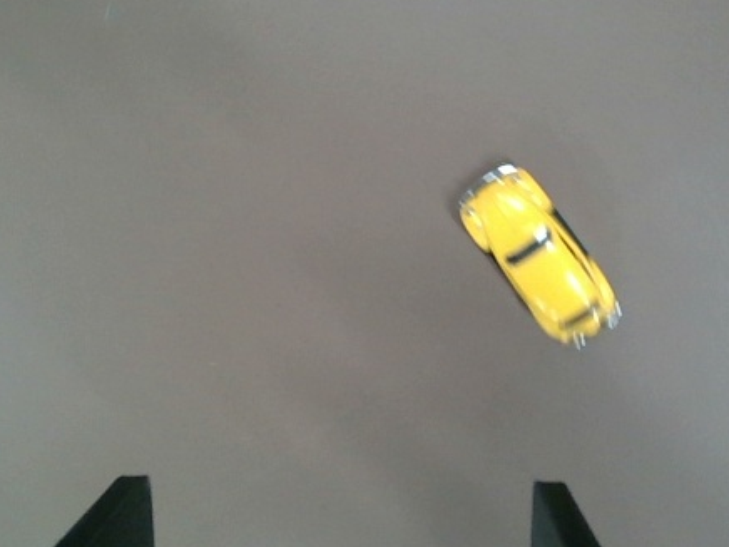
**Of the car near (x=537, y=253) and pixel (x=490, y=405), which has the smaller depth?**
The car near (x=537, y=253)

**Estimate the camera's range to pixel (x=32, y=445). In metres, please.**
0.461 m

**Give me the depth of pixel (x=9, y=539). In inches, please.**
19.3 in

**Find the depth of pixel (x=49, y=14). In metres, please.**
0.372 m

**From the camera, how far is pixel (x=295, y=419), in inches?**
16.9 in

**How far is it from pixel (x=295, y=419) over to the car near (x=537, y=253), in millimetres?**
194 mm

